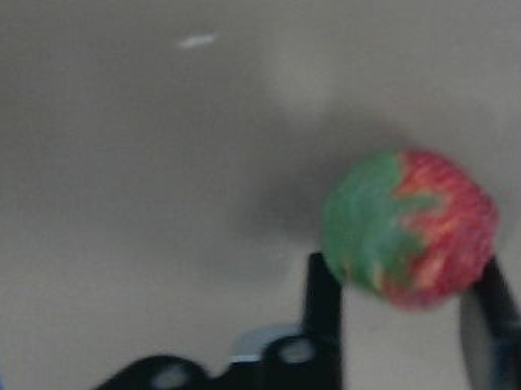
distance from camera to the red strawberry near x=409, y=224? Use a full sentence. Relative to the camera, the red strawberry near x=409, y=224 sits at a depth of 5 in.
